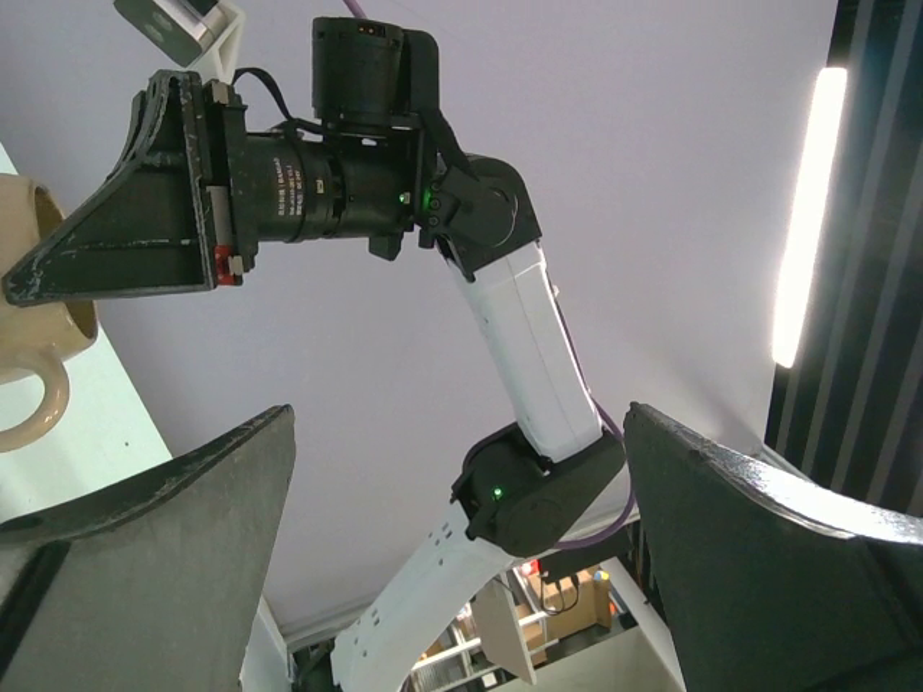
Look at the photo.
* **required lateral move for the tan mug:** Left.
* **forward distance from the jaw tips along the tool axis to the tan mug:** 8.8 centimeters.
